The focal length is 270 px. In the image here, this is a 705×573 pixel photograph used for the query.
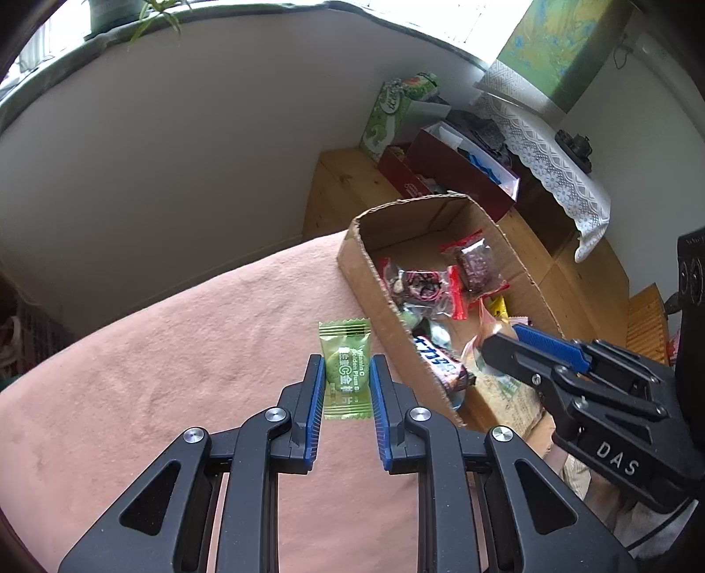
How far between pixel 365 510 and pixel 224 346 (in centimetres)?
17.7

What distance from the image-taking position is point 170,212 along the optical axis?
22.40 inches

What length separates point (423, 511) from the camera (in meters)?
0.048

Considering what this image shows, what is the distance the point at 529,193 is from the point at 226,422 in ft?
4.792

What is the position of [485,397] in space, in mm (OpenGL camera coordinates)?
(117, -88, -197)

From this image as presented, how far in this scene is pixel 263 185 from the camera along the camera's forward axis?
710 mm

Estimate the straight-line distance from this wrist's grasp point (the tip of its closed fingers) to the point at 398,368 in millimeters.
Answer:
106

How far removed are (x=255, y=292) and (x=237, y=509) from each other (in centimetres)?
19.7

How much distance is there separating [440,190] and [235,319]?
2.141ft

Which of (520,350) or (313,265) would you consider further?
(313,265)

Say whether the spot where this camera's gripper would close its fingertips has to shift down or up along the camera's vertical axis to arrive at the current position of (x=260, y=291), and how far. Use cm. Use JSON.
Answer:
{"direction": "up", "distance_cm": 3.7}

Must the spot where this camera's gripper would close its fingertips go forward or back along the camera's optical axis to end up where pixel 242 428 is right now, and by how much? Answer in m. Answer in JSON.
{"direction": "back", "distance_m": 0.060}

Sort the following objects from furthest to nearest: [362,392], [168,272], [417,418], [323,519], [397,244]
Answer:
[168,272]
[397,244]
[323,519]
[362,392]
[417,418]

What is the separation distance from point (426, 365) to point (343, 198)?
64.3 centimetres

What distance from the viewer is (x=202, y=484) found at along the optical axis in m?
0.051

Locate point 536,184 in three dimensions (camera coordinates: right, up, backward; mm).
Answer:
(927, 532, -1010)

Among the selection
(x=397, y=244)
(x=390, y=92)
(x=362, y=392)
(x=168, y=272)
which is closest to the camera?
(x=362, y=392)

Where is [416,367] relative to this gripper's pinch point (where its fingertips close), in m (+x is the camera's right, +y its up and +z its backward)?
(0.049, -0.018, -0.054)

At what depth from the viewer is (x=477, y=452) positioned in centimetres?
6.4

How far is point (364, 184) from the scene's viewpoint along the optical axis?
70.4 centimetres

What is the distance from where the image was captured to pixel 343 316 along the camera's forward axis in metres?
0.239

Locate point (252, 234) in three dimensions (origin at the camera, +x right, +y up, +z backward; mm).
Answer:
(-323, 201, -872)

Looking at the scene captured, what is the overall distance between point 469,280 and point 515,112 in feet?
3.247

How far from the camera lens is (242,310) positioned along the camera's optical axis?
0.215 metres

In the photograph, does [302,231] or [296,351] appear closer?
[296,351]

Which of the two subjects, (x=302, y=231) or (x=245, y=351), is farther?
(x=302, y=231)

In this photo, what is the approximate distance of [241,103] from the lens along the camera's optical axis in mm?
440
